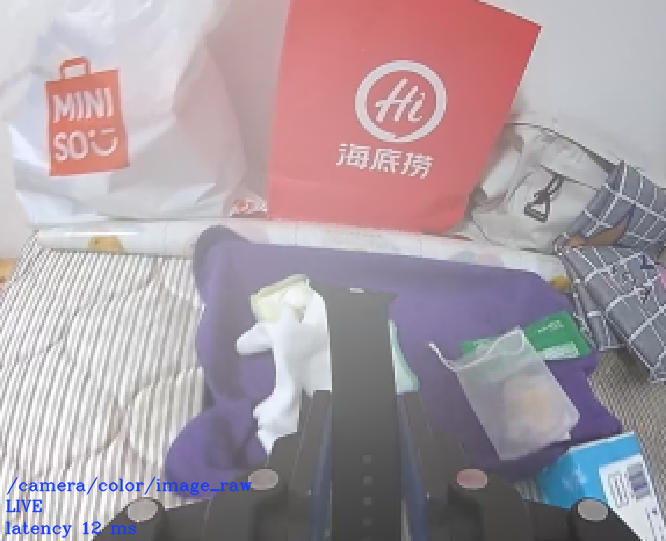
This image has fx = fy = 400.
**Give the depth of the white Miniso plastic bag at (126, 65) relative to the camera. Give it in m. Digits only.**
0.246

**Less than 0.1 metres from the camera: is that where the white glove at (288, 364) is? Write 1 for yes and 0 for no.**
0

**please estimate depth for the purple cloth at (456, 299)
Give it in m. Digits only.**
0.385

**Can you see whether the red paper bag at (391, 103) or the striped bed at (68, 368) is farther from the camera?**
red paper bag

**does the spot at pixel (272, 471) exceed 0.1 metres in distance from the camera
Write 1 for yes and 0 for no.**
0

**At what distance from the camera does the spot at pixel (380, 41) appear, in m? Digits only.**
0.300

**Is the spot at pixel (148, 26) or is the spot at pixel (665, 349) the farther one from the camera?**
spot at pixel (665, 349)

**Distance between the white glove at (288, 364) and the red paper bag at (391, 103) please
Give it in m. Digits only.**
0.246

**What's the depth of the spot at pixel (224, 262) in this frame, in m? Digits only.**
0.329

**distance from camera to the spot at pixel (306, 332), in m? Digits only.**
0.266

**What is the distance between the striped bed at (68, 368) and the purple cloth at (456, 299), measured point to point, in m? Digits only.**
0.366

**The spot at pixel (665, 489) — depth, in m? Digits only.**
0.263

